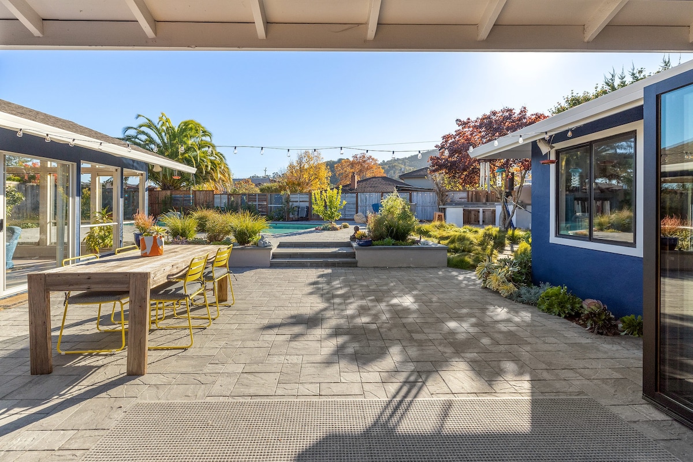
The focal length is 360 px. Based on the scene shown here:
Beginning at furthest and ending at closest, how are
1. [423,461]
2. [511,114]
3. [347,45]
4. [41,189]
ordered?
[511,114]
[41,189]
[347,45]
[423,461]

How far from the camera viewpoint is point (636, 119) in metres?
3.73

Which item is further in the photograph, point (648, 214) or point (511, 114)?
point (511, 114)

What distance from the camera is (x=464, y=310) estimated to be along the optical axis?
4.65m

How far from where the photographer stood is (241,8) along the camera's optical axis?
197cm

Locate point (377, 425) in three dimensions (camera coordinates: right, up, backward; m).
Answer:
(0.18, -1.15, -2.13)

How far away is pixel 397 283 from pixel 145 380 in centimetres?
442

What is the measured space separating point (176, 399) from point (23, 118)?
4.20 m

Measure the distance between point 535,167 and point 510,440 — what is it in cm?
484

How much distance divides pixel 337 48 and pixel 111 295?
291 cm

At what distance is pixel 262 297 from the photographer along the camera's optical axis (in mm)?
5371

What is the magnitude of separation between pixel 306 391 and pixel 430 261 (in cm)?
608

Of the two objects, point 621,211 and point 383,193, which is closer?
point 621,211

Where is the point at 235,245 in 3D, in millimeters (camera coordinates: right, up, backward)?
(-2605, -347, -8461)

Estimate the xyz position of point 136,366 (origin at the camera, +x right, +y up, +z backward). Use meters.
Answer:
(-1.64, -1.05, -2.80)

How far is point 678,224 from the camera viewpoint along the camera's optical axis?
2.25 metres

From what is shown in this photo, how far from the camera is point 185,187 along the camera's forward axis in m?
22.1

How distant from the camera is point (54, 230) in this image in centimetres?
623

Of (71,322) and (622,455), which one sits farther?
(71,322)

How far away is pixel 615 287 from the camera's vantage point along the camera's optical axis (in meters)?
4.09

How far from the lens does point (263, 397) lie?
247 centimetres

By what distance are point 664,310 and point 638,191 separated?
6.86 ft

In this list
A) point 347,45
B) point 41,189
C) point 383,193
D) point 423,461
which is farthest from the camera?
point 383,193
